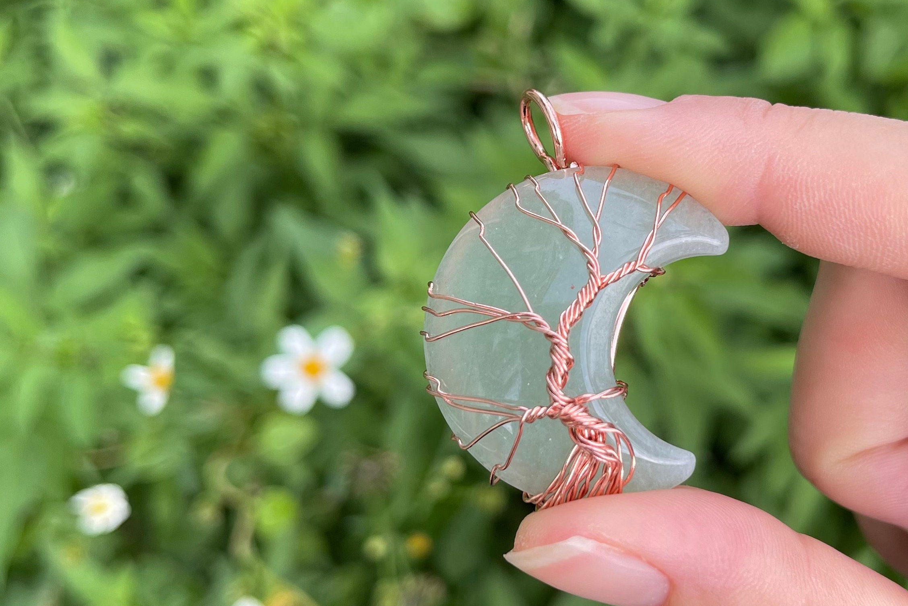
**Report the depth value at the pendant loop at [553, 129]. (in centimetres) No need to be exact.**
The z-distance from the camera to the pendant loop at [553, 129] is 13 cm.

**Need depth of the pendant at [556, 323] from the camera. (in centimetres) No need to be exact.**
The pendant at [556, 323] lies at roughly 12 cm from the camera.

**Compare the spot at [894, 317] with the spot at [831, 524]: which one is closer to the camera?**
When the spot at [894, 317] and the spot at [831, 524] are compared by distance to the camera, the closer is the spot at [894, 317].

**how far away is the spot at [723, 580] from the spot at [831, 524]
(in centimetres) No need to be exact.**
distance from the spot at [831, 524] to the spot at [723, 580] is roughly 8 cm

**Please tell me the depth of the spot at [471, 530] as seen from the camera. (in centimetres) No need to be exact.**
The camera sees the spot at [471, 530] at a depth of 20 cm.

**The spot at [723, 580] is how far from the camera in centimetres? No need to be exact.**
The scene depth at the spot at [723, 580] is 12 cm.

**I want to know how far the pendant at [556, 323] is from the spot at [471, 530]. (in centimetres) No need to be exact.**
As the crow flies, the pendant at [556, 323] to the spot at [471, 530] is 9 cm.

